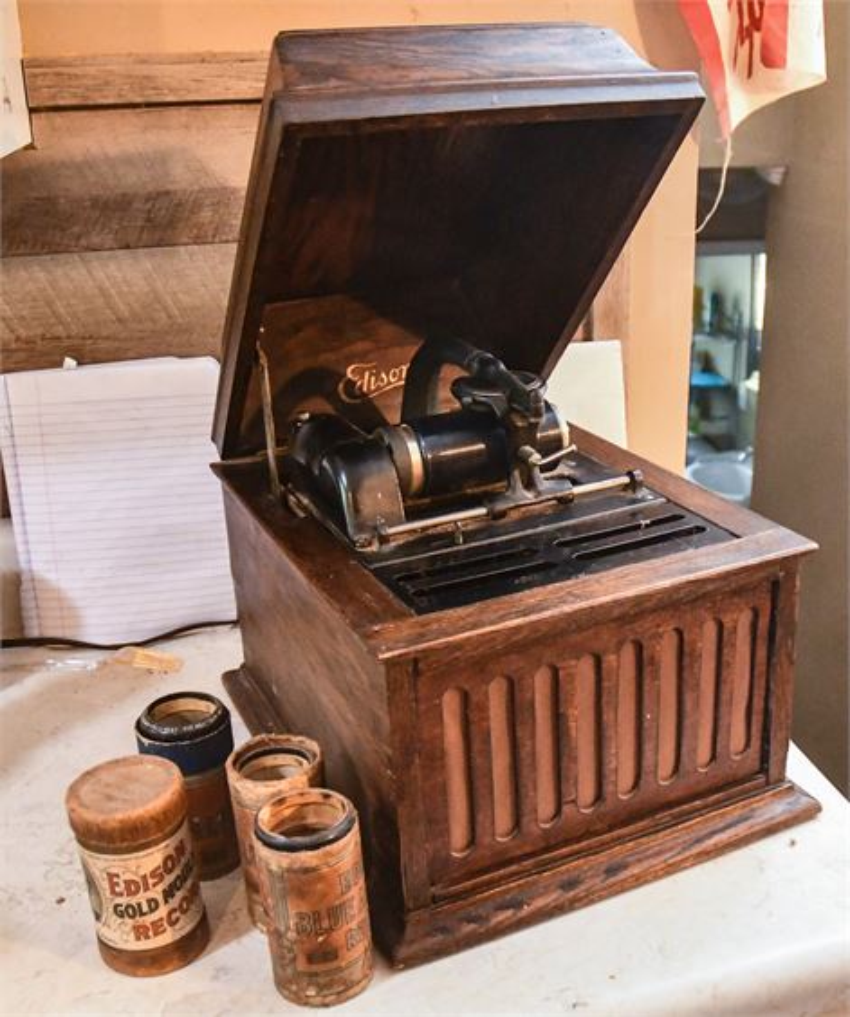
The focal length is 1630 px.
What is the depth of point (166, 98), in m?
1.303
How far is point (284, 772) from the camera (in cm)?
100.2
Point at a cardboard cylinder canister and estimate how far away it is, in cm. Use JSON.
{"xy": [139, 864], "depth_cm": 93.5}
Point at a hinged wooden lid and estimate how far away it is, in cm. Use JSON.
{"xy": [432, 206], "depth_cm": 111.0}
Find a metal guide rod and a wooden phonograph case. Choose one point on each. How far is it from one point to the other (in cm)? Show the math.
Metal guide rod: pixel (484, 510), depth ≈ 106.0 cm
Wooden phonograph case: pixel (468, 495), depth ≈ 109.8 cm
Offset across the image ≈ 1.4 cm
Depth offset = 109.8 − 106.0 = 3.8 cm
Total distance = √(offset across the image² + depth offset²) = √(1.4² + 3.8²) = 4.0 cm
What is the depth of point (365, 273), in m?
1.147
